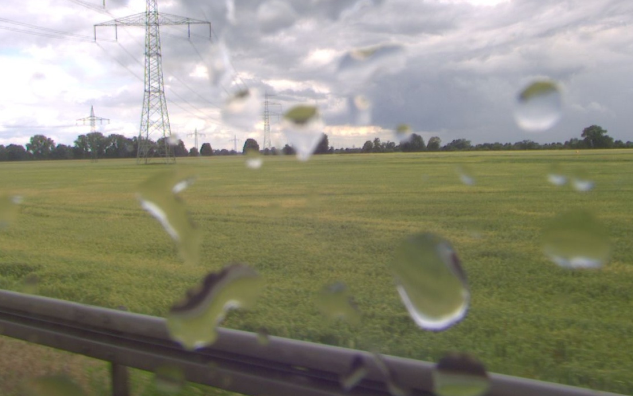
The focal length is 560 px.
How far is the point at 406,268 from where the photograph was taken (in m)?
13.3

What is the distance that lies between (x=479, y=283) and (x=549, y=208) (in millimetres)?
17480

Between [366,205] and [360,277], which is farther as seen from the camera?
[366,205]

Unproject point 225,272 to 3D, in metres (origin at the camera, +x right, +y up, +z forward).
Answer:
(-2.16, -1.69, 13.27)

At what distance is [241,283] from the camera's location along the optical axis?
11537mm

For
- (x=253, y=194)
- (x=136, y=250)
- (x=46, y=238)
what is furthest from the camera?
(x=253, y=194)

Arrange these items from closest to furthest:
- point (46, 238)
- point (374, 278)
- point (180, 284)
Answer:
1. point (180, 284)
2. point (374, 278)
3. point (46, 238)

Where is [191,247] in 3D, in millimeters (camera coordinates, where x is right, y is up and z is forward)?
(-3712, -1393, 16713)

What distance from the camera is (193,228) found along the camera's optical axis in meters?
21.4

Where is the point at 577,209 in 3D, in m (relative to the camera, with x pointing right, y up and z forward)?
(12.50, -0.51, 27.11)

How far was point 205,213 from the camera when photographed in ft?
89.0

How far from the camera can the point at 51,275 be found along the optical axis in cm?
1269

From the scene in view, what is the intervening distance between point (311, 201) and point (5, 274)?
2033cm

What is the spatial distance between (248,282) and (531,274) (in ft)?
21.0

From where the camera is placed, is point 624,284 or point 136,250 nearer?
point 624,284

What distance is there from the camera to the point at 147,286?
36.4 feet

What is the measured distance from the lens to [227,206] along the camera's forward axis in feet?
97.1

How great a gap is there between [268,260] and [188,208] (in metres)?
15.1

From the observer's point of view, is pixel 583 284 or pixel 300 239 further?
pixel 300 239

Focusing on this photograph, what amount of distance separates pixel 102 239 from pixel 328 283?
9525 millimetres

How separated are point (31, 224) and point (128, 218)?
3.96 meters

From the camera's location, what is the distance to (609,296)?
10.7 metres

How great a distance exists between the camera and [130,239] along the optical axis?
61.2ft
